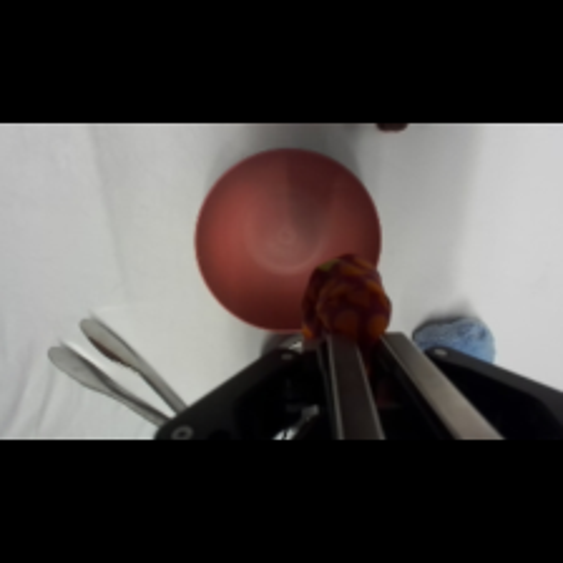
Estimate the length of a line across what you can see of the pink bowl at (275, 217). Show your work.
True size ≈ 17.1 cm
Edges: (212, 293), (353, 175)
Size in pixels = √((353 − 212)² + (293 − 175)²) = 184 px
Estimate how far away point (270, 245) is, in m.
0.338
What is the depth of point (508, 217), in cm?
32.9
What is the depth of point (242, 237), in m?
0.331
